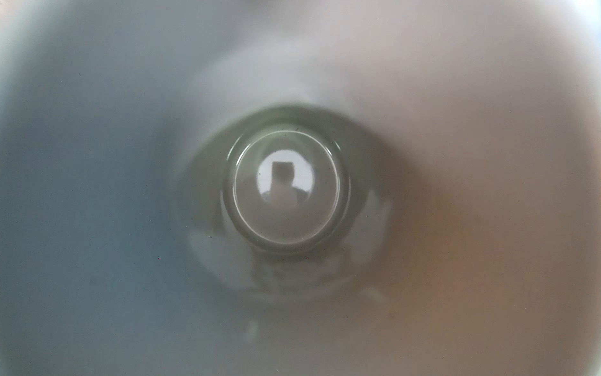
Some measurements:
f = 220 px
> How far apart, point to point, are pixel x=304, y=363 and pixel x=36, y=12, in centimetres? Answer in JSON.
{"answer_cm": 10.3}
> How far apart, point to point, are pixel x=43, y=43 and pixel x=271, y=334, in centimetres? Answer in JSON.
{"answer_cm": 9.6}
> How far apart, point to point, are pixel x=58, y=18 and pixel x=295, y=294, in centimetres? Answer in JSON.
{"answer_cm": 10.4}
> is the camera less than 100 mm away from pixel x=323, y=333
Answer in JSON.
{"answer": true}
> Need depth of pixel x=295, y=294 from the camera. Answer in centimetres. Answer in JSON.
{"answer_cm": 8.9}
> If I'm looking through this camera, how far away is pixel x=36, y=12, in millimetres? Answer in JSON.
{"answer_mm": 45}
